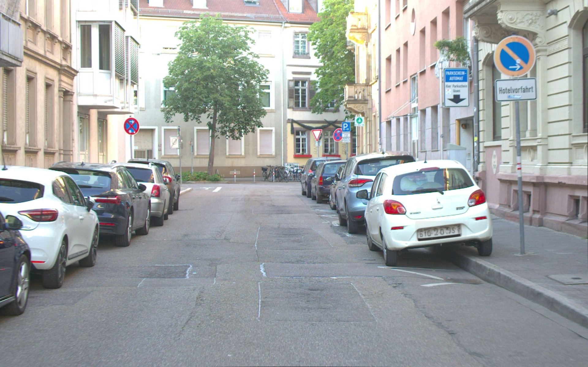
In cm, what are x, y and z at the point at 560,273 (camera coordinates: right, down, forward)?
(340, 119, 1333)

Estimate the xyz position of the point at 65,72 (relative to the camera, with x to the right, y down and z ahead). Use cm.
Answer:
(-691, -324, 3196)

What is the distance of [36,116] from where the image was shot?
92.2ft

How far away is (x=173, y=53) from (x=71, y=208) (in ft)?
212

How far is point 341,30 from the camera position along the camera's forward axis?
75621mm

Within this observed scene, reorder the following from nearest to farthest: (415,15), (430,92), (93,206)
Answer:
(93,206), (430,92), (415,15)

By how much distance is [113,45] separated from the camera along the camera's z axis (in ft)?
127

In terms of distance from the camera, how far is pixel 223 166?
78.5 meters

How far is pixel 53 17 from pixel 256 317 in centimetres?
2200

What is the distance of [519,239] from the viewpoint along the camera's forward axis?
1859 centimetres

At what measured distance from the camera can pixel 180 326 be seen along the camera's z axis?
32.5ft

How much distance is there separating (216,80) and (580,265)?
58084mm

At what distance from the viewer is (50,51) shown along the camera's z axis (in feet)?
97.5

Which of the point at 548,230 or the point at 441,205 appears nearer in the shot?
the point at 441,205

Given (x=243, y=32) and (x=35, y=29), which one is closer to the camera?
(x=35, y=29)

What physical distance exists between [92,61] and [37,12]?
970 cm

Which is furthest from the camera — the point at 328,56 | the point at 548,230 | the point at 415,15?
the point at 328,56

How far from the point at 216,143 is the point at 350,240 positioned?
58480mm

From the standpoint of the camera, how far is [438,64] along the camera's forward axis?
113 feet

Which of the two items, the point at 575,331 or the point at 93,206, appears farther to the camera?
the point at 93,206

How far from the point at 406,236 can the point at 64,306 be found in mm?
5604

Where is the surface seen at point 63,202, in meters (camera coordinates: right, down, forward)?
(-2.84, 0.27, 13.04)

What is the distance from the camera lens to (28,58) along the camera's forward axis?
79.3ft
